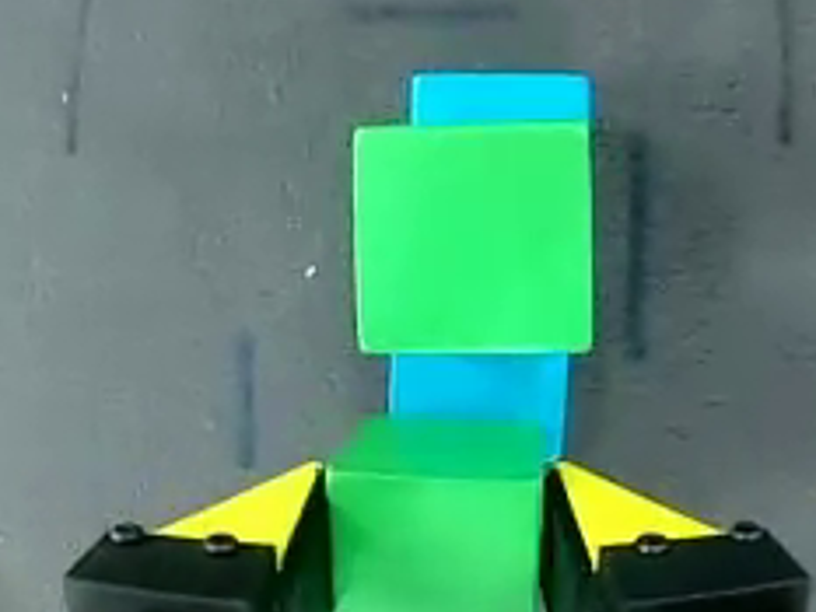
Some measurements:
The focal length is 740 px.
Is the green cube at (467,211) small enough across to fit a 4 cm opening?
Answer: yes
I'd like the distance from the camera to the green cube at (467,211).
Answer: roughly 9.2 cm
